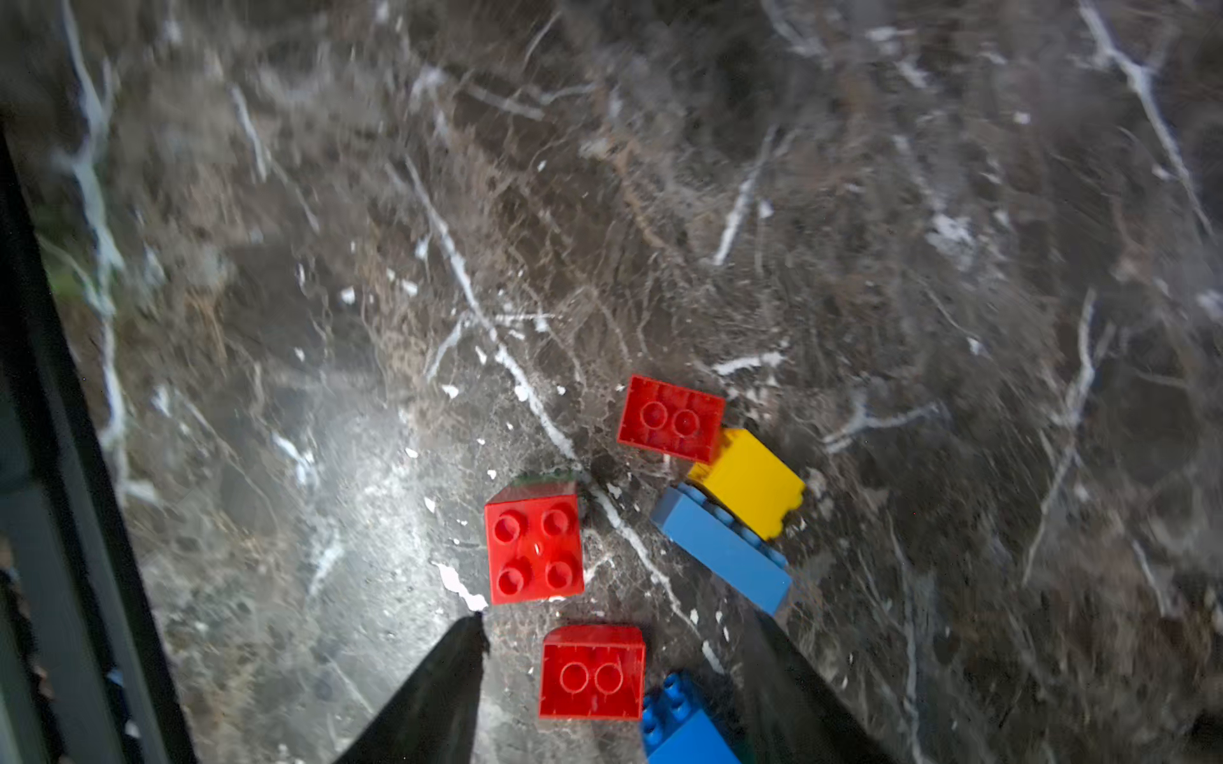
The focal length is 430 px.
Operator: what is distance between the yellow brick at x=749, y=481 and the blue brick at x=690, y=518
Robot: 32 millimetres
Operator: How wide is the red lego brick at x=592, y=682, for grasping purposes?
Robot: 48 millimetres
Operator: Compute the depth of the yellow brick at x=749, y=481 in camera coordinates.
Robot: 200 millimetres
